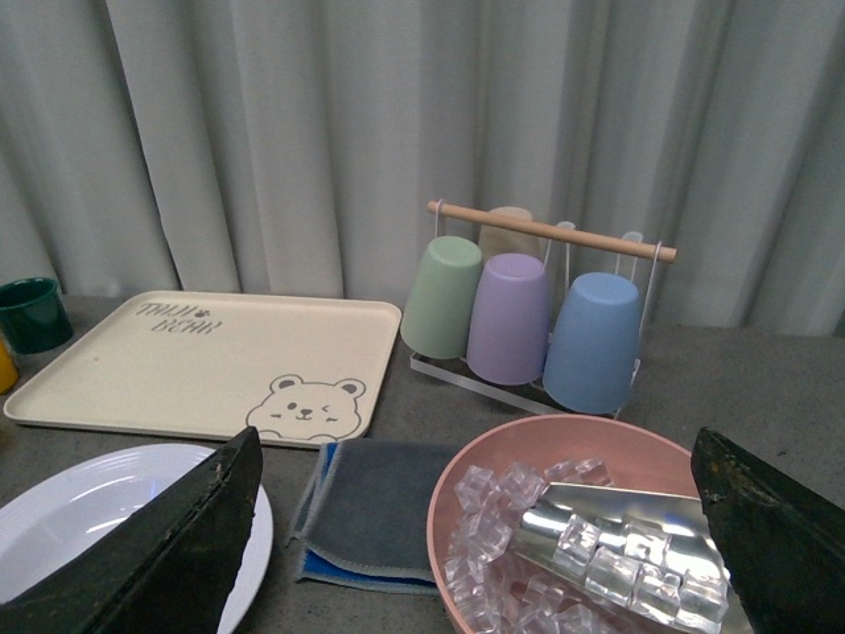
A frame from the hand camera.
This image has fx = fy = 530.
Input: In the camera image, does the bowl carrying ice cubes fail to be on the gripper's right?
A: no B: yes
Output: A
Input: For the bowl carrying ice cubes to stay on its side of the gripper but get farther away, must it move left or right in the camera's view?
A: right B: left
Output: A
